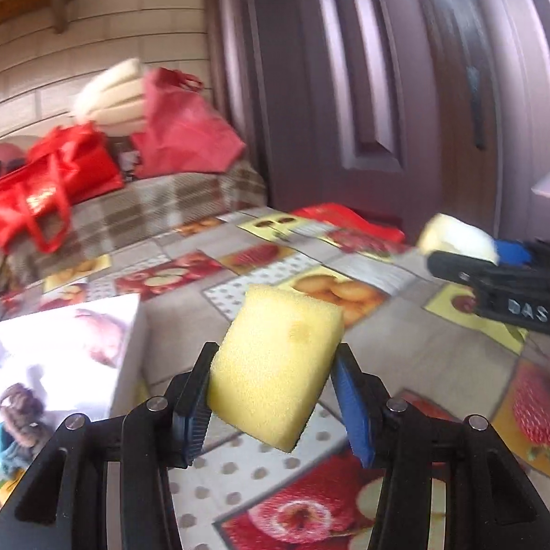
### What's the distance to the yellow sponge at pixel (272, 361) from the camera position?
The camera is 3.8 inches from the yellow sponge at pixel (272, 361).

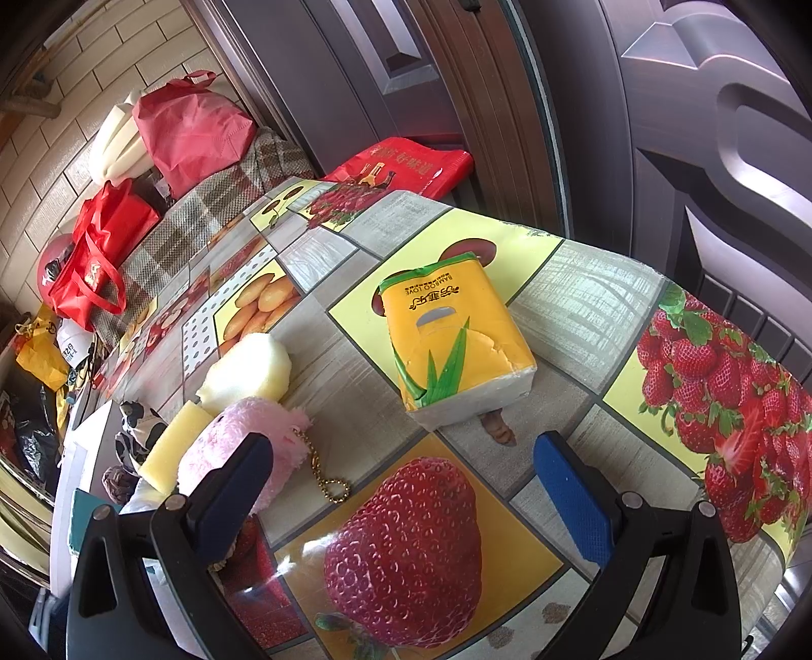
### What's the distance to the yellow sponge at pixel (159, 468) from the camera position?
The camera is 4.8 inches from the yellow sponge at pixel (159, 468).

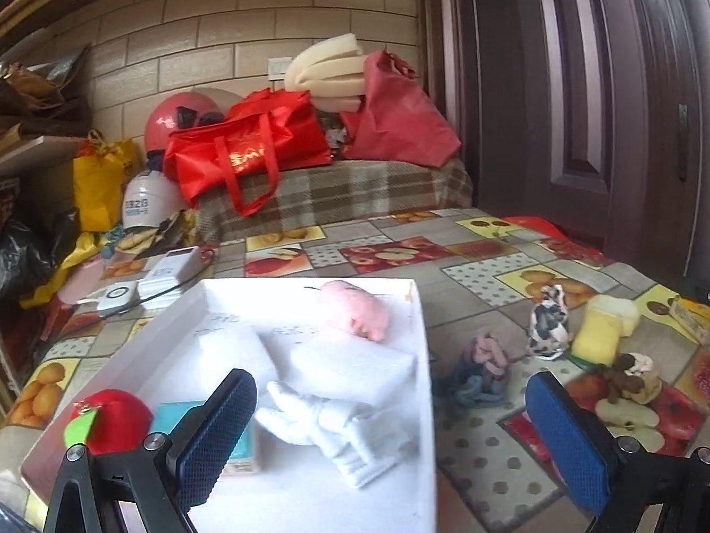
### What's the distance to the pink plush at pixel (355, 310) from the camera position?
The camera is 10.7 inches from the pink plush at pixel (355, 310).

